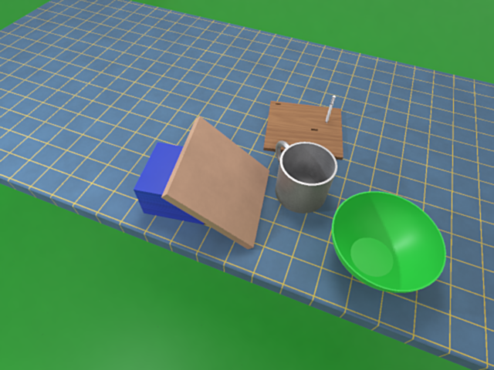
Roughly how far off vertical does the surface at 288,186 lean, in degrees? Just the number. 0
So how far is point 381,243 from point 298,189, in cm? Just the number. 16.4
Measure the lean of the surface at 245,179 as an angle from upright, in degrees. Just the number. 49
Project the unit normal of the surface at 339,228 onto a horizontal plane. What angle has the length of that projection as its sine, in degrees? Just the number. 57
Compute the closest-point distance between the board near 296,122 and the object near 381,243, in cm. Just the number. 13.8
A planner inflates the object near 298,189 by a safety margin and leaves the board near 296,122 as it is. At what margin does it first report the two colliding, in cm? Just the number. 3.5
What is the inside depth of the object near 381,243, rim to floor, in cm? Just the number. 6.7
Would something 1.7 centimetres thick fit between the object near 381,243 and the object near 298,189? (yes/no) yes
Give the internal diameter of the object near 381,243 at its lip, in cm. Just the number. 15.3
